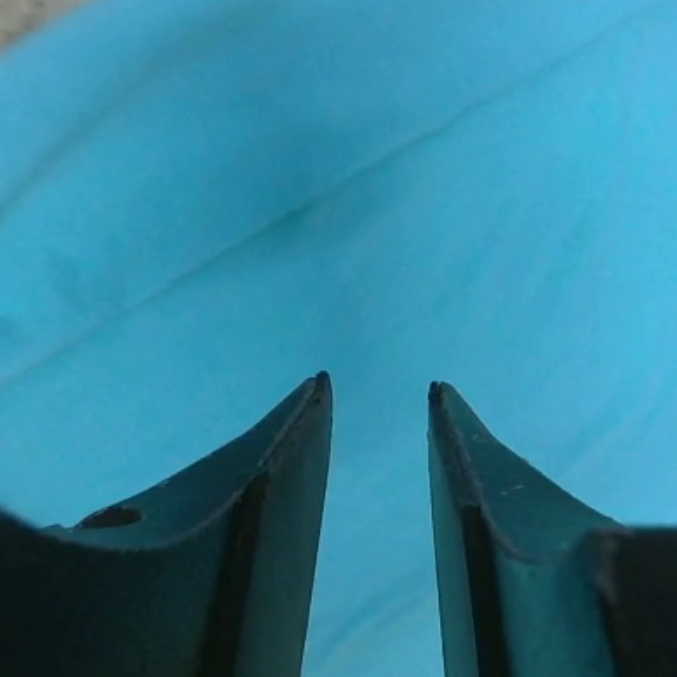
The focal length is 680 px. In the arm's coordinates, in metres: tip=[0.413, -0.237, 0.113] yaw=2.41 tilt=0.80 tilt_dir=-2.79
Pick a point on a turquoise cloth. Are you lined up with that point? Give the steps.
Turquoise cloth: pixel (505, 147)
Going straight down, the gripper lands at: (271, 318)
Offset right in the picture ~ 0.090 m
Offset up in the picture ~ 0.059 m
Picture right, in the arm's axes = (cos(yaw), sin(yaw)) = (cos(2.41), sin(2.41)) = (-0.744, 0.668)
Picture up, in the arm's axes = (-sin(yaw), cos(yaw)) = (-0.668, -0.744)
Move = offset right * picture right + offset up * picture up = 0.090 * (-0.744, 0.668) + 0.059 * (-0.668, -0.744) = (-0.106, 0.016) m
Target = tip + move = (0.413, -0.237) + (-0.106, 0.016) = (0.307, -0.221) m
Length of the move = sqrt((-0.106)**2 + 0.016**2) = 0.107 m
Lined up (within 0.02 m)? 0.107 >= 0.02, so no
